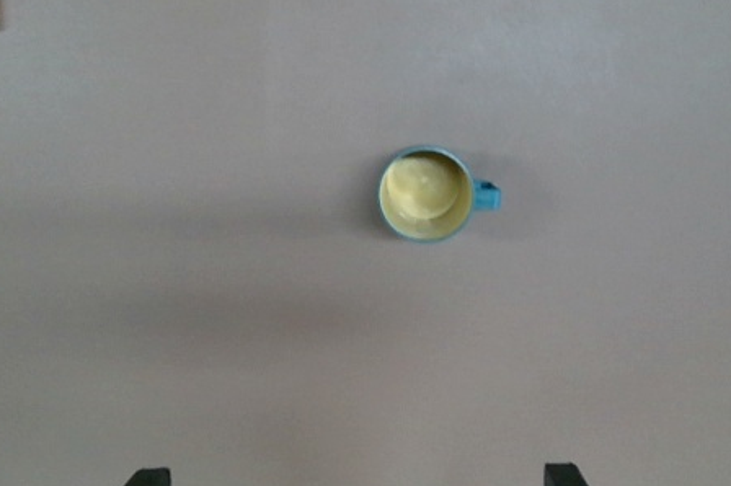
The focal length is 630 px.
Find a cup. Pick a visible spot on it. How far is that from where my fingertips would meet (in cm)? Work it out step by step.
Where the fingertips would meet: pixel (359, 477), depth ≈ 16.4 cm
Cup: pixel (431, 194), depth ≈ 61.5 cm
Forward = object depth - fingertip depth = 61.5 - 16.4 = 45.1 cm
Right of the fingertips ≈ 4.1 cm
Down from the fingertips ≈ -11.1 cm
Total distance = sqrt(forward^2 + right^2 + down^2) = sqrt(45.1^2 + 4.1^2 + (-11.1)^2) = 46.6 cm
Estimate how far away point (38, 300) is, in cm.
65.7
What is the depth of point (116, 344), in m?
0.666
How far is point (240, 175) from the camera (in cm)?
62.4
